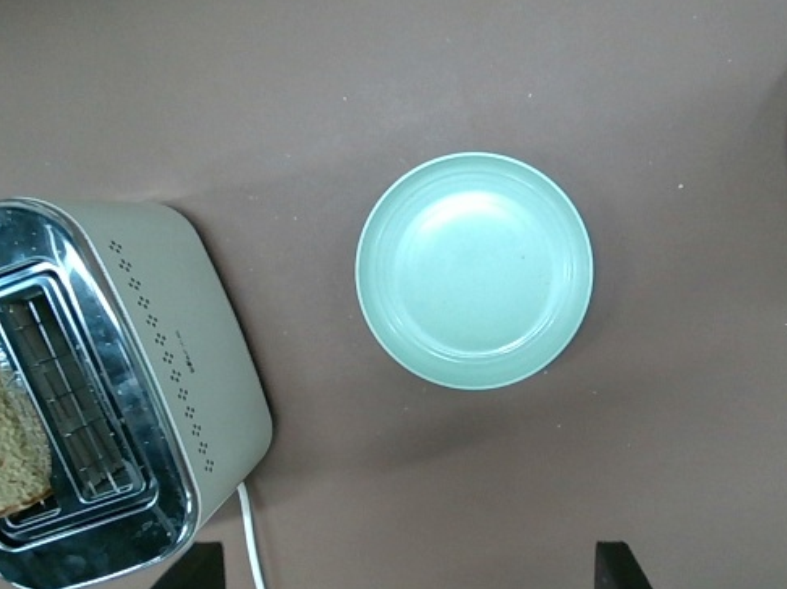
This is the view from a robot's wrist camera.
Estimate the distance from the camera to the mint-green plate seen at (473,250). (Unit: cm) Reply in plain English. Roughly 54.0cm.
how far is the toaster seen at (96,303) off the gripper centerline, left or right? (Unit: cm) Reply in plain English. Around 20.5cm to the left.
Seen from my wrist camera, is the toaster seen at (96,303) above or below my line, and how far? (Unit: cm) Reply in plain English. Offset is 5.2cm up.
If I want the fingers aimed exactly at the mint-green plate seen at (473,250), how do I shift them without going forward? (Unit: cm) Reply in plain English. Roughly 2.8cm to the right and 8.7cm up.
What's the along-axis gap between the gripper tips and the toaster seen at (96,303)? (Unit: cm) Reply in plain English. 21.7cm from the fingertips.
